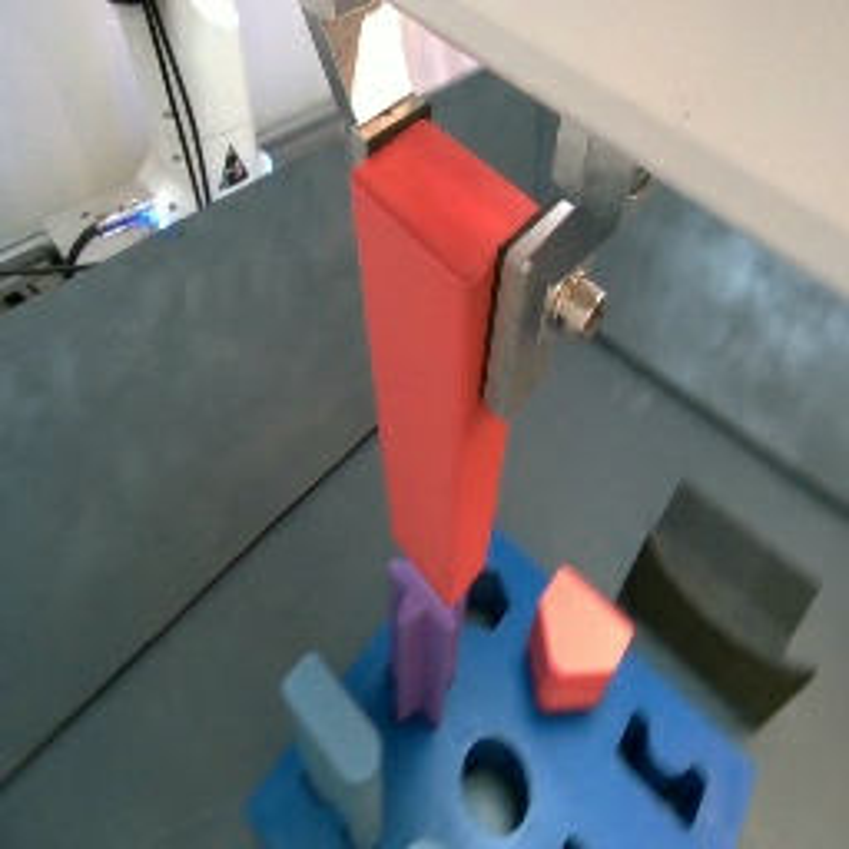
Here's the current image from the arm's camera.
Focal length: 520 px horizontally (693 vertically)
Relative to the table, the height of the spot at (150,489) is 2.5 inches.
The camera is 15.4 inches above the table.
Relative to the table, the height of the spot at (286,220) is 5.4 inches.
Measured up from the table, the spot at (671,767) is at 1.9 inches.
